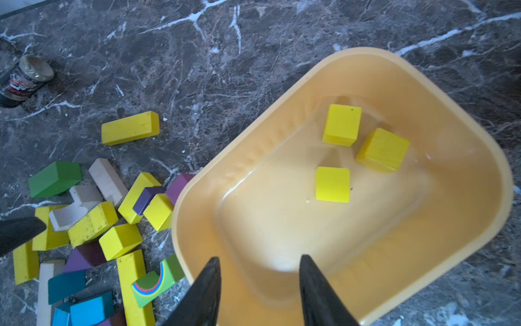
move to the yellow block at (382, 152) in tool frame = right by 11.0 cm; up by 2.1 cm; forward by 9.0 cm
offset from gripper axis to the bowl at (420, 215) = right by 14.8 cm; down by 2.9 cm
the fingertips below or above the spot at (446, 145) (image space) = below
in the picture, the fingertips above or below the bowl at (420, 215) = below
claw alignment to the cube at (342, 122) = right by 7.9 cm; up by 4.0 cm
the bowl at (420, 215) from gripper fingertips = 16.6 cm
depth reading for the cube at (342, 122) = 17.7 cm
